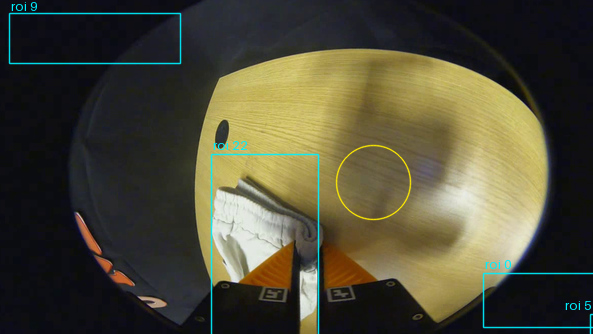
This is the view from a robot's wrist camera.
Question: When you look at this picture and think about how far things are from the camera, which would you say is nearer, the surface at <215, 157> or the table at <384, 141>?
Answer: The table at <384, 141>

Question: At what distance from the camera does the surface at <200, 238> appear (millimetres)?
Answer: 430 millimeters

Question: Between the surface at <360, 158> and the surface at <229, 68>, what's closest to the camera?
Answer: The surface at <360, 158>

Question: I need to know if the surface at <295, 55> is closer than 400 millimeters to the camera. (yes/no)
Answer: Yes

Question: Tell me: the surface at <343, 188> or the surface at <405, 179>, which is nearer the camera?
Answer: The surface at <405, 179>

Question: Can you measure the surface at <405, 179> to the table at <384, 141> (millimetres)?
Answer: 39 millimeters

